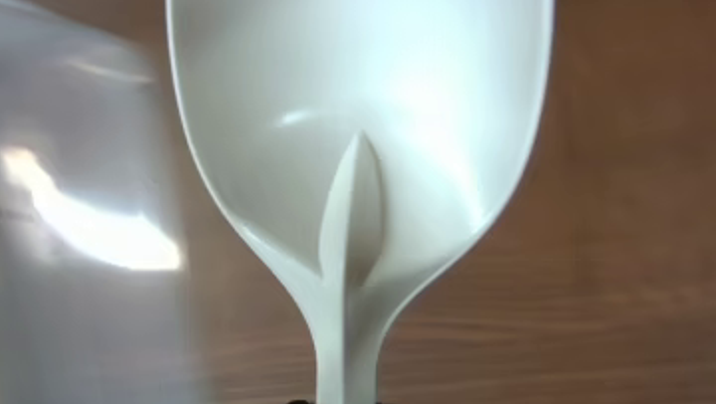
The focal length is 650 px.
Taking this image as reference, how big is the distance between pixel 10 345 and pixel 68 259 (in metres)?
0.046

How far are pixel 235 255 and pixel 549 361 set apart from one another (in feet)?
0.336

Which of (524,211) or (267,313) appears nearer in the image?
(524,211)

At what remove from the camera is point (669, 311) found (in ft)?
0.584

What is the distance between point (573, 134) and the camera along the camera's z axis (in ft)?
0.585

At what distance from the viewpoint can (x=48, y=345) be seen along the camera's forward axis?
0.775 feet

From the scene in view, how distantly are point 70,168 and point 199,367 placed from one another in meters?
0.083

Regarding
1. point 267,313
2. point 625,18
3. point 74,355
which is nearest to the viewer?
point 625,18

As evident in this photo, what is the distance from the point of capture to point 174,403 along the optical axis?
22.5cm

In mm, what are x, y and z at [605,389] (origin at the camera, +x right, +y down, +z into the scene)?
(71, 53, 185)

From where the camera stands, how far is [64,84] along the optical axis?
0.219m

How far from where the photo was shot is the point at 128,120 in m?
0.215

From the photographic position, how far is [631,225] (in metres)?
0.178

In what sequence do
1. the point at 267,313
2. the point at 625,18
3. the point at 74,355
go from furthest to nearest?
the point at 74,355, the point at 267,313, the point at 625,18

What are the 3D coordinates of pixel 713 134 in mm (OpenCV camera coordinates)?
(92, -18, 169)

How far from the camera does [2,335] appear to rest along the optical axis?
241 millimetres

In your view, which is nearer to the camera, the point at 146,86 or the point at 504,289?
the point at 504,289

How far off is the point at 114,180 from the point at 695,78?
180mm

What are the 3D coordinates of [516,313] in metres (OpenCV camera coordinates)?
(0.046, 0.032, 0.189)

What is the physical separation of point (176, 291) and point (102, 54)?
83mm

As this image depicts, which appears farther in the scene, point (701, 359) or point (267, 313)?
point (267, 313)

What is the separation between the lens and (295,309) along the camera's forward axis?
20.8 cm

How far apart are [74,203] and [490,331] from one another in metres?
0.147
